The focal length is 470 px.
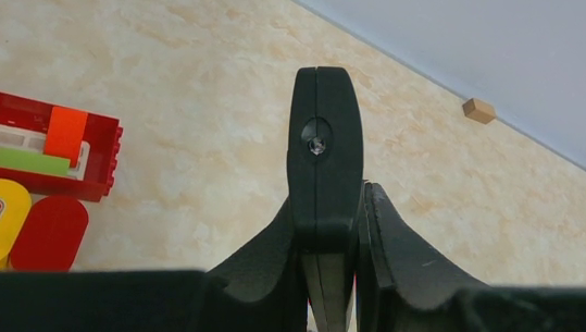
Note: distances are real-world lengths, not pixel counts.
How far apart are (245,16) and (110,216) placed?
317mm

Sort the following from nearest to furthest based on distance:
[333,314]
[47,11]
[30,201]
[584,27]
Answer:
[333,314] → [30,201] → [47,11] → [584,27]

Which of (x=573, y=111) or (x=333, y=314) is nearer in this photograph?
(x=333, y=314)

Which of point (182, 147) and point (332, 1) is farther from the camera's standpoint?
point (332, 1)

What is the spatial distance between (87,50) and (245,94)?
16.4cm

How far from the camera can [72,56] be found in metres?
0.458

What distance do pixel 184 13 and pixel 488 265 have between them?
0.497 m

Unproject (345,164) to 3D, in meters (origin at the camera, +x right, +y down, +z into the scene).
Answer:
(0.010, 0.000, 0.086)

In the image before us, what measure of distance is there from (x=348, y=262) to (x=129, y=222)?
34.8cm

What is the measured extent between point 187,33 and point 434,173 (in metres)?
0.369

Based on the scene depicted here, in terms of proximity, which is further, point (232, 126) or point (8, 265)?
point (232, 126)

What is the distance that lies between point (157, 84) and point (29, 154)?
5.71 inches

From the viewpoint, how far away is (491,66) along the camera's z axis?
0.743 m

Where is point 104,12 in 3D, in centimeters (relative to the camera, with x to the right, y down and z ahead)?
(-19.5, -16.0, 49.9)

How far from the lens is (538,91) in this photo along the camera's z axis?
772 mm

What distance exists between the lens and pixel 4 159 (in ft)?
1.215

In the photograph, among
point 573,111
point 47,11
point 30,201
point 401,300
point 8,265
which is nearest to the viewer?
point 401,300

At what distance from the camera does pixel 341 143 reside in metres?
0.087

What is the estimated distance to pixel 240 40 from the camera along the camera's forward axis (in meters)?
0.579

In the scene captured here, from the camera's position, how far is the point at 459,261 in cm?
57.9

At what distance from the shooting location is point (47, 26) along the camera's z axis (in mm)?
459

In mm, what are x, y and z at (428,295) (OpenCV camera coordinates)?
(22, 20, 74)

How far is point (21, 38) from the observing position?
0.442 m
